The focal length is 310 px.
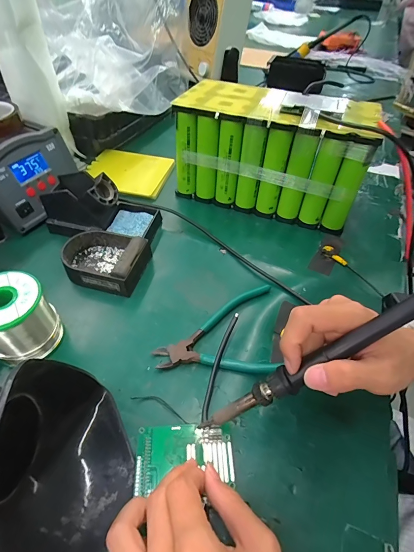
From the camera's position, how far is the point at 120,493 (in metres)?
0.24

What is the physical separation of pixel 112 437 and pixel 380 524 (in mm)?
226

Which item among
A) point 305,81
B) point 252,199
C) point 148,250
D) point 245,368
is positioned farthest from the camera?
point 305,81

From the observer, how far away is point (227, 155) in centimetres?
43.8

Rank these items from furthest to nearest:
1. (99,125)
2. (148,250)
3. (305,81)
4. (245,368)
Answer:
(305,81) → (99,125) → (148,250) → (245,368)

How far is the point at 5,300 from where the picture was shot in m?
0.28

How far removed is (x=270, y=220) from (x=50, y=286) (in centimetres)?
32.8

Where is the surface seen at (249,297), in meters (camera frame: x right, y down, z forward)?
(0.051, 0.026, 0.369)

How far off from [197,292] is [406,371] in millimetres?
230

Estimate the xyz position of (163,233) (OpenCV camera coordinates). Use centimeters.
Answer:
(-6.3, -6.3, 45.2)

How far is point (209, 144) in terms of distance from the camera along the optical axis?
44.1 centimetres

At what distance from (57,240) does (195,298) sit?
0.732ft

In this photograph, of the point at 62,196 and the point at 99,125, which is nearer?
the point at 62,196

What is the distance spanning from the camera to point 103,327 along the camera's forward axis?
0.35 metres

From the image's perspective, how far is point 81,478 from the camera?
0.813ft

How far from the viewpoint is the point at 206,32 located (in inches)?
30.47

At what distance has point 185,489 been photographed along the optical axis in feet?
0.64

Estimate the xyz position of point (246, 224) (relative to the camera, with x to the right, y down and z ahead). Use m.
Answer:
(0.060, -0.079, 0.473)

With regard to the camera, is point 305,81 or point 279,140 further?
point 305,81

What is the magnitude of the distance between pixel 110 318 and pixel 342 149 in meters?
0.35

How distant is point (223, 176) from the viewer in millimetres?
466

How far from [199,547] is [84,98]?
0.59 m
